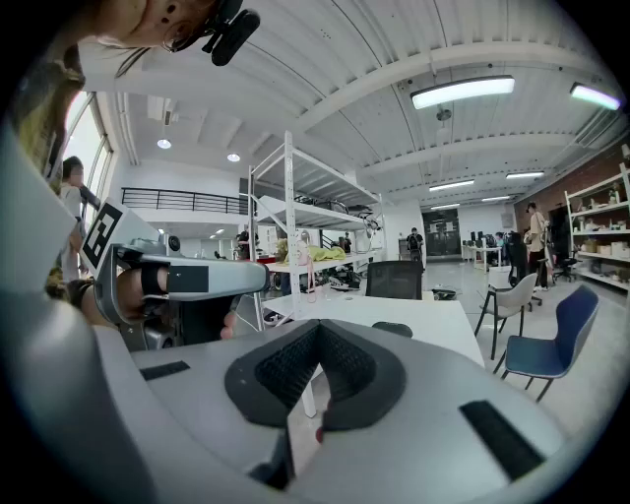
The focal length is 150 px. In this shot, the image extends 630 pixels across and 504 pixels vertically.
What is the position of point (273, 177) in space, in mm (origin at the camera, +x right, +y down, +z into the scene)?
(-445, -692, 1371)

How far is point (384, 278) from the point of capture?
125.7cm

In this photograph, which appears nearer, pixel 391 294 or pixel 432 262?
pixel 391 294

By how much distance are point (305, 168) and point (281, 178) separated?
0.311 metres

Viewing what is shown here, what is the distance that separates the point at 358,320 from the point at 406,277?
70.3 centimetres

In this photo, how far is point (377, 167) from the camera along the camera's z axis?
2.885 meters

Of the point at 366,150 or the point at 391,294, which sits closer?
the point at 391,294

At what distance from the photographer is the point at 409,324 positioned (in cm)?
58.2

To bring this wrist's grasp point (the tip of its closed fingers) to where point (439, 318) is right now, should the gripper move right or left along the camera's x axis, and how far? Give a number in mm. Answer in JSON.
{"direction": "right", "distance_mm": 595}

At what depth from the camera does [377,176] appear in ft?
11.673

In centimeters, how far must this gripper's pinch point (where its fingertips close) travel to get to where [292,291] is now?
84.8

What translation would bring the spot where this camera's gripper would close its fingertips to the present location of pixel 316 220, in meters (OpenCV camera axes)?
(-0.006, -0.333, 1.413)

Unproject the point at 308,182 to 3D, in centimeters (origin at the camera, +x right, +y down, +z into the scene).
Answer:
(-10.1, -70.9, 155.6)

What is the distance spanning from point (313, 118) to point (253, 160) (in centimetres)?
317.6

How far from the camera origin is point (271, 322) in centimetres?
153.4

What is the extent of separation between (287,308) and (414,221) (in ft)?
18.009

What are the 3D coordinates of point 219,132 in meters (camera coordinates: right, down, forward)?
(-2.270, -2.638, 2.532)

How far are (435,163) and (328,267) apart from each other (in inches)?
144.29

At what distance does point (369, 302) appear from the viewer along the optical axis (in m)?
0.920

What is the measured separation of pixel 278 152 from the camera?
106.7cm

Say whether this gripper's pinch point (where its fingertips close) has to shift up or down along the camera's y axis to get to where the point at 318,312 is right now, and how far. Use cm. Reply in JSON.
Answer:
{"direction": "down", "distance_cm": 34.2}

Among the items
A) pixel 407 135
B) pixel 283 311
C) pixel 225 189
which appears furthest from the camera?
pixel 225 189

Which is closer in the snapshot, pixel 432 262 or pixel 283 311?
pixel 283 311

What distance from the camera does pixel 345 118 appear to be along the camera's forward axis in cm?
171.5

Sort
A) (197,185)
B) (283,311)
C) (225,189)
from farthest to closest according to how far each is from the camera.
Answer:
1. (225,189)
2. (197,185)
3. (283,311)

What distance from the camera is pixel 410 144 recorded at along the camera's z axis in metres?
2.158

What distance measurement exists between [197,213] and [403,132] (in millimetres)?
6885
